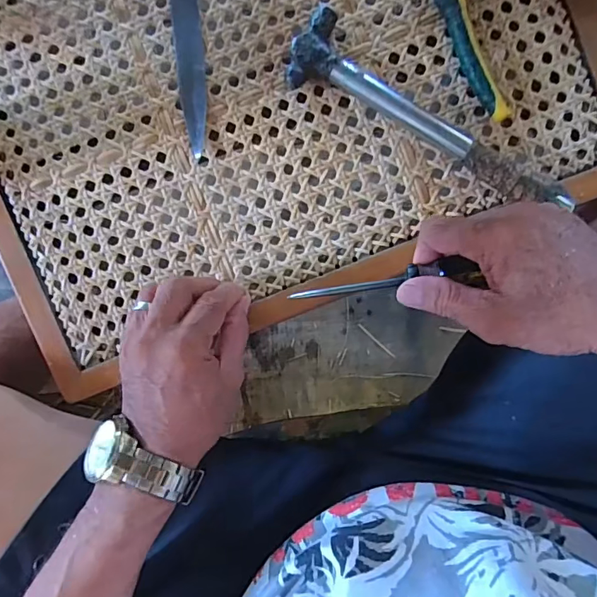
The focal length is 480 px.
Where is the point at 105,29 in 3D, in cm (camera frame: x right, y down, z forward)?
(-14.9, -20.7, 37.4)

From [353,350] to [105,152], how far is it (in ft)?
1.831

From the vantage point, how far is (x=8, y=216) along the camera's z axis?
38.7 centimetres

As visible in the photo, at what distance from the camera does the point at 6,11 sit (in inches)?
14.77

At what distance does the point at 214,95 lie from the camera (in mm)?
375

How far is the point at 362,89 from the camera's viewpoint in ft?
1.165

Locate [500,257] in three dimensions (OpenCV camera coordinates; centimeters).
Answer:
(11.5, -2.3, 26.9)

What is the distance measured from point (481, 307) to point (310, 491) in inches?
8.14

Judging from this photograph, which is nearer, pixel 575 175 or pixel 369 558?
pixel 369 558

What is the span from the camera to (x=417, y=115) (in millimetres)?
355

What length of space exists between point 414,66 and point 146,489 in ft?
1.177

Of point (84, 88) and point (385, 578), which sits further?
point (84, 88)

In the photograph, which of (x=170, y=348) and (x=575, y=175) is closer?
(x=170, y=348)

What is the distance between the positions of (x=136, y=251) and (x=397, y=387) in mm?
586

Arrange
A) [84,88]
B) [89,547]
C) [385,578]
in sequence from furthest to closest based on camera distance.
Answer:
[84,88] → [89,547] → [385,578]

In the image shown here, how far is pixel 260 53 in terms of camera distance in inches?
14.61

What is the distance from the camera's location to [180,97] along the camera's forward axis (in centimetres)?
37.5

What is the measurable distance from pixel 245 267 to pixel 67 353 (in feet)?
0.536

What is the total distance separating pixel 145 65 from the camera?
37.5 cm

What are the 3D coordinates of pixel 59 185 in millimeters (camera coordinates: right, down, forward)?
(-191, -90, 384)

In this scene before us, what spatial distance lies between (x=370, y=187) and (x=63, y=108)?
0.248 metres

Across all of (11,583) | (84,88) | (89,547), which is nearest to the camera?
(89,547)

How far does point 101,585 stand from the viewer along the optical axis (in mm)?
286
